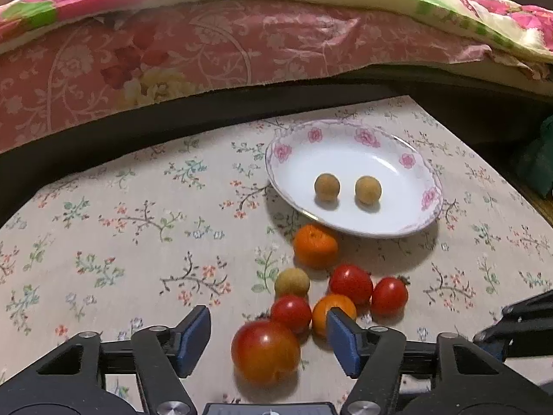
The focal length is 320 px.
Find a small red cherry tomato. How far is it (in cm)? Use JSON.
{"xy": [291, 310], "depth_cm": 21.5}
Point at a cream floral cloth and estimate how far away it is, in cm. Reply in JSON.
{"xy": [114, 250], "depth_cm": 26.4}
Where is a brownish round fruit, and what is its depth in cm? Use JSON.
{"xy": [368, 189], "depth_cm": 29.9}
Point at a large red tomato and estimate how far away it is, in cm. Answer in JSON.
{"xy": [349, 281], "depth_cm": 23.2}
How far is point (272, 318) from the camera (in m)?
0.217
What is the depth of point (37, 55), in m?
0.248
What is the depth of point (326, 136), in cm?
36.5
